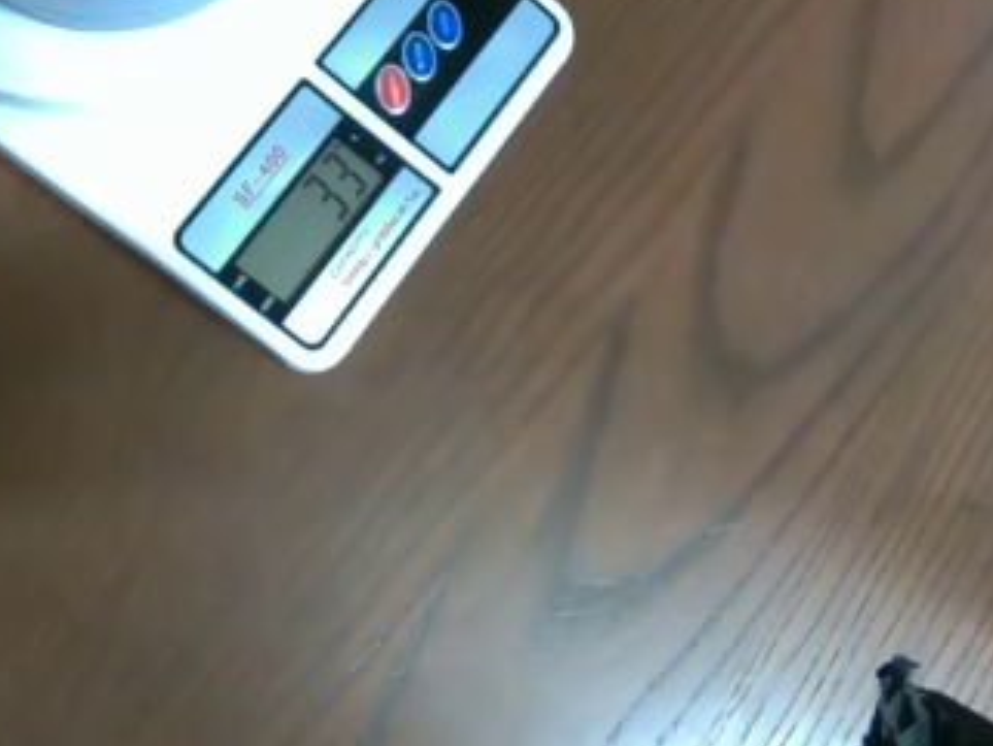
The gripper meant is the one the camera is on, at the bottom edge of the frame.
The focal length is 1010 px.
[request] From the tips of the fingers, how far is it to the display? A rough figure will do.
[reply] approximately 239 millimeters
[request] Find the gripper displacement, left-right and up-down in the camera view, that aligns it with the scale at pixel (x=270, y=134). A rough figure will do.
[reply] 44 millimeters to the left, then 6 millimeters up
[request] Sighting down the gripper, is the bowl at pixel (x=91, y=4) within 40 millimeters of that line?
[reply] no
